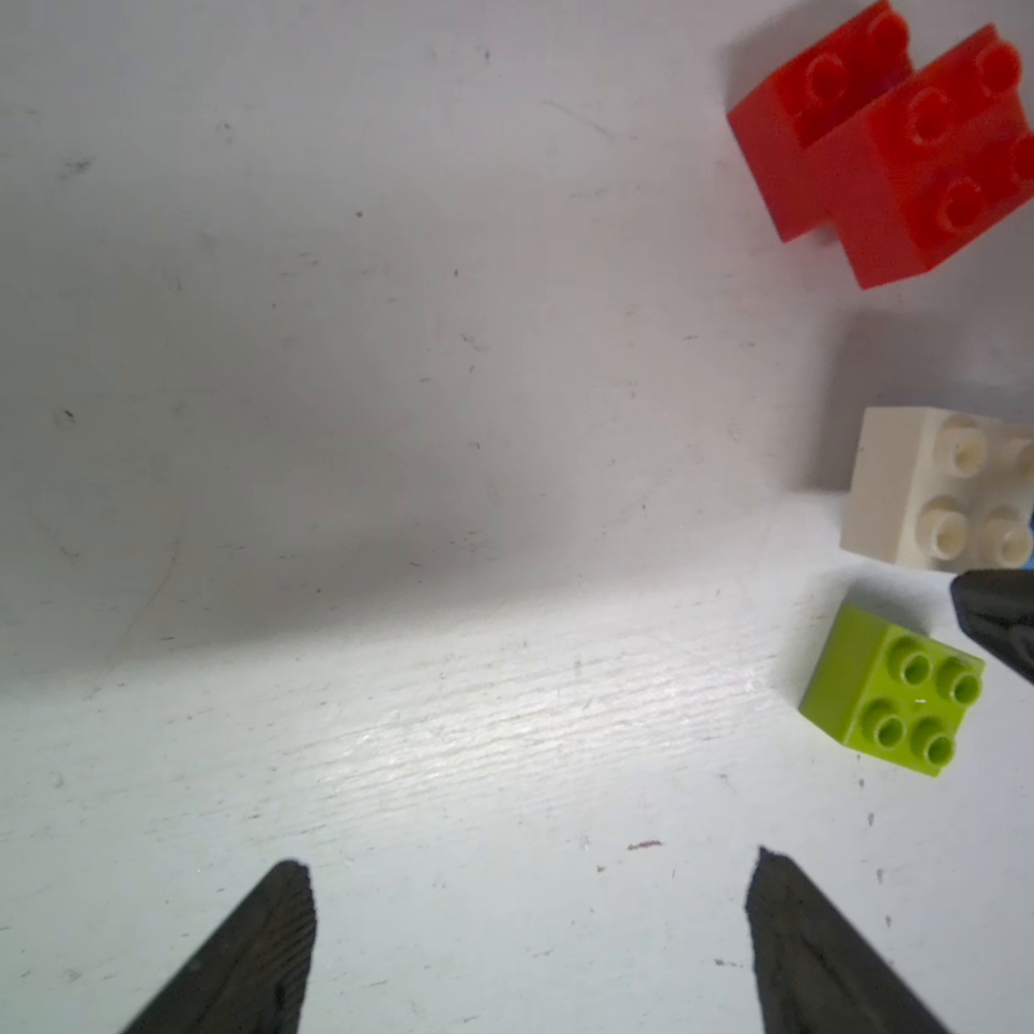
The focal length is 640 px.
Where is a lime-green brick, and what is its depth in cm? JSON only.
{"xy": [892, 690], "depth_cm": 16.3}
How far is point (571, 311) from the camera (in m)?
0.150
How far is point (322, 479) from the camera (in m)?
0.146
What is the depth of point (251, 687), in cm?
15.1
